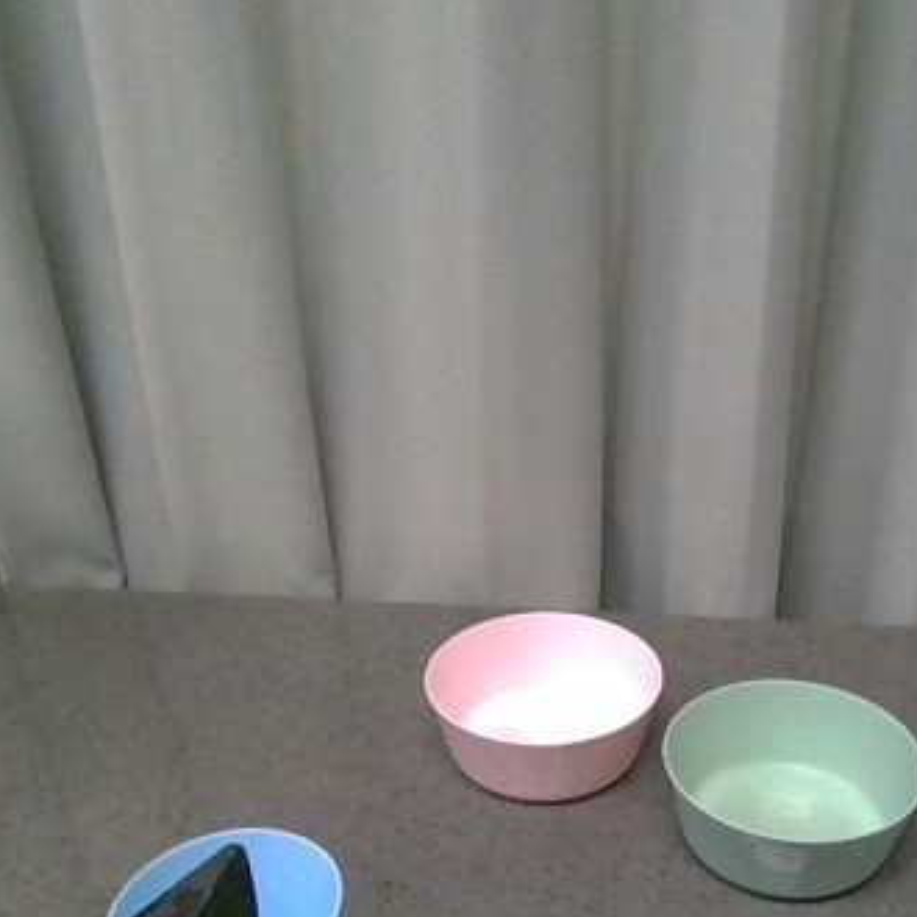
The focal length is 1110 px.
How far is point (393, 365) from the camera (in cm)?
63.8
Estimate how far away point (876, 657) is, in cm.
67.0
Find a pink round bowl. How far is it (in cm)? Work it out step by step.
Pixel: (543, 696)
Opposite edges: (432, 707), (651, 707)
Span in pixels = 651 − 432 = 219 px
Physical span ≈ 11.3 cm
Depth = focal length × physical span ÷ span in pixels = 1110 × 11.3 ÷ 219 = 57.3 cm
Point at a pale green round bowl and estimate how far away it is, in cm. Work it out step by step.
Pixel: (796, 773)
Opposite edges: (668, 726), (897, 840)
Span in pixels = √((897 − 668)² + (840 − 726)²) = 256 px
Physical span ≈ 11.8 cm
Depth = focal length × physical span ÷ span in pixels = 1110 × 11.8 ÷ 256 = 51.2 cm
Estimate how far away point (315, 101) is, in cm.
57.6
